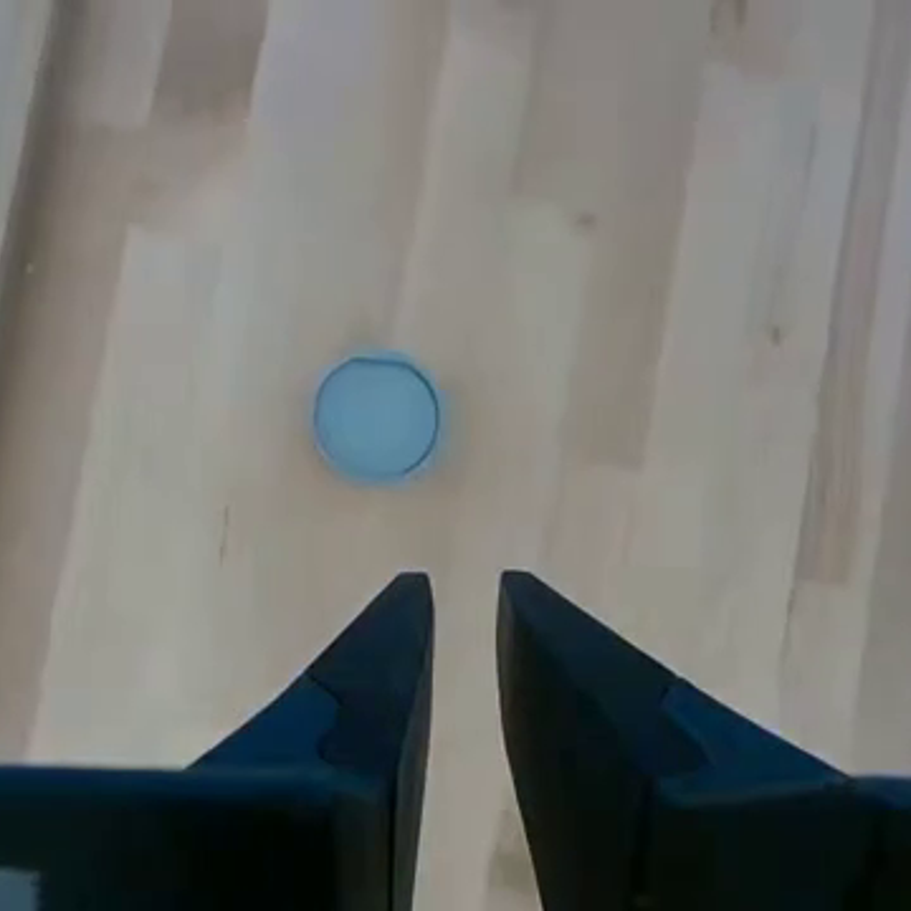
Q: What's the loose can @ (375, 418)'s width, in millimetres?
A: 62 mm
